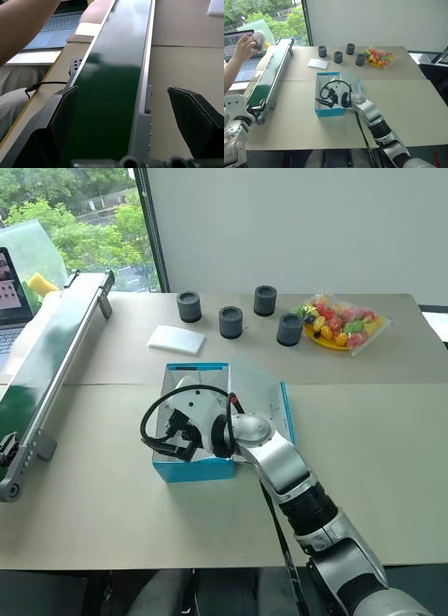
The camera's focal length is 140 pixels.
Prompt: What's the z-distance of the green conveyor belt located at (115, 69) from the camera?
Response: ~6.9 in.

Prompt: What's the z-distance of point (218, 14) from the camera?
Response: ~13.4 in.

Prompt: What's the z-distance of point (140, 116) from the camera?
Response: ~5.3 in.

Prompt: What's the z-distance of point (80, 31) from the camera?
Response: ~14.3 in.

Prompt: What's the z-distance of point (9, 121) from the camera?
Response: ~15.4 in.

